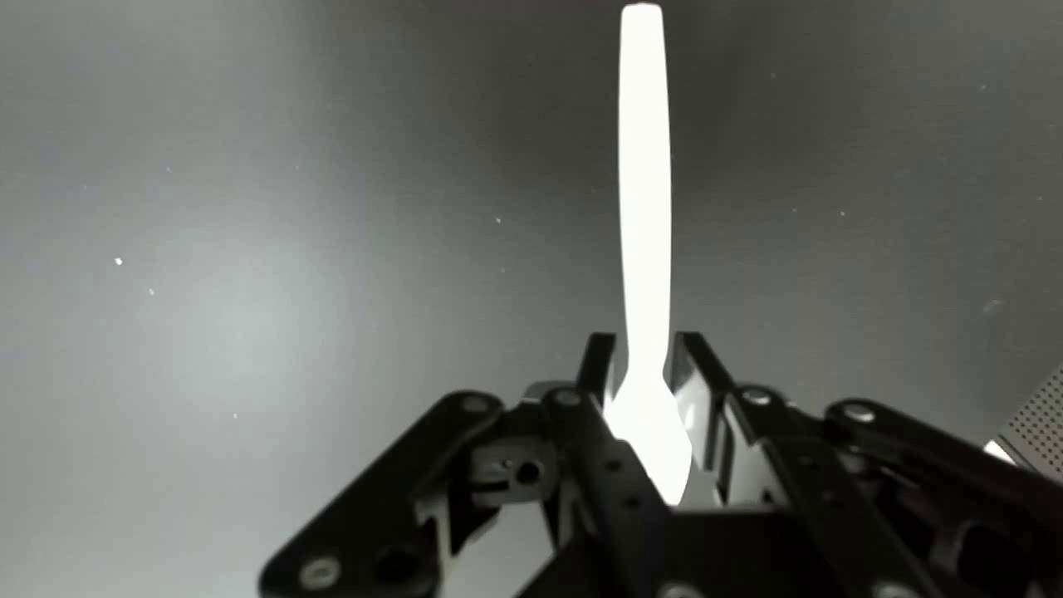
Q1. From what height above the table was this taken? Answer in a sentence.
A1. It's 8.0 in up.

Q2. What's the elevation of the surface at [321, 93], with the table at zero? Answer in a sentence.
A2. Its height is 0.0 in.

